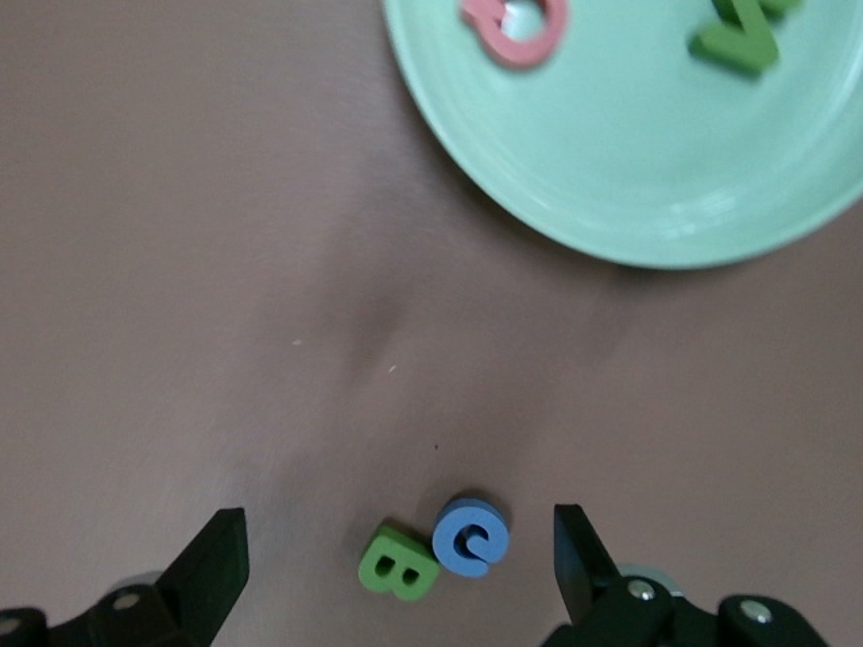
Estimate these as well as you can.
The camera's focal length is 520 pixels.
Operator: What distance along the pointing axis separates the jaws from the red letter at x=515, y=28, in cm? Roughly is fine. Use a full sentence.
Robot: Along the gripper's pointing direction, the red letter at x=515, y=28 lies ahead of the fingertips by 4 centimeters.
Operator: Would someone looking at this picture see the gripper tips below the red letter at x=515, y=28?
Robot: Yes.
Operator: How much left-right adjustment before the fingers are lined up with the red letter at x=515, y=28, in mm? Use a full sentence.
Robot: Measured left/right from the fingertips, the red letter at x=515, y=28 sits 41 millimeters right.
